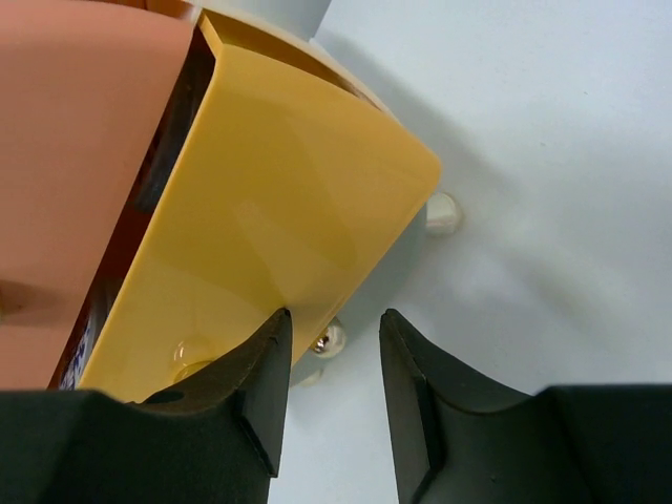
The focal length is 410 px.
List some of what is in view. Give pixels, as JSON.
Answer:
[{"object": "brass knob", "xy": [329, 339]}]

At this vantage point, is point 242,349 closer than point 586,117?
Yes

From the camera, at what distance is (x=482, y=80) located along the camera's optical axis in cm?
24.6

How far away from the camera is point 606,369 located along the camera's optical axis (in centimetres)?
17.3

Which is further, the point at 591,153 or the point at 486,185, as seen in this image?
the point at 486,185

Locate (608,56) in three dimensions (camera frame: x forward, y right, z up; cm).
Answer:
(19.4, 12.6, 9.6)

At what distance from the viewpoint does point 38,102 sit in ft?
0.388

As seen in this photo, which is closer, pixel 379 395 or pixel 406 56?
pixel 379 395

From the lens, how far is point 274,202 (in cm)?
12.3

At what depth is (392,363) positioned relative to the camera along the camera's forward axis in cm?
11.3

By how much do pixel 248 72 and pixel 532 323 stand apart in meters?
0.169

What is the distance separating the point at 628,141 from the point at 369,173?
0.132 meters

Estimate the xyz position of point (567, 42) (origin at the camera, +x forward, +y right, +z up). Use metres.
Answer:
(0.211, 0.116, 0.111)

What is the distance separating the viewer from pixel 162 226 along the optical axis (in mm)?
114

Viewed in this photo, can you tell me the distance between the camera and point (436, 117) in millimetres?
268

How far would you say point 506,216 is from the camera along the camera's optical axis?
219 mm

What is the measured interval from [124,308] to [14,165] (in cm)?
5.5

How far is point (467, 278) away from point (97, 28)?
19.5 centimetres
